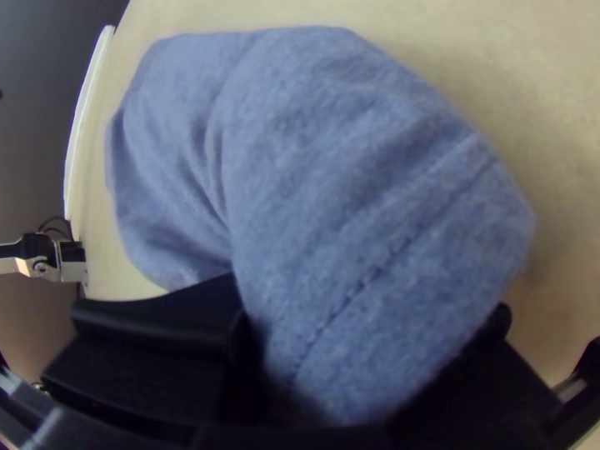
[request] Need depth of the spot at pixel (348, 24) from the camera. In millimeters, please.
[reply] 102 mm
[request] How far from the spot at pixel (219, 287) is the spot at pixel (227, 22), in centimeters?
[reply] 17.9 cm
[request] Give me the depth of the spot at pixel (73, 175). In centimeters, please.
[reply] 56.7 cm
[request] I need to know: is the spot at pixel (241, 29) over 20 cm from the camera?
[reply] no
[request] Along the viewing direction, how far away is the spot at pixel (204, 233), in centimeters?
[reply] 12.7 cm
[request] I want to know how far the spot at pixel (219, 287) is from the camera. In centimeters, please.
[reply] 6.9 cm
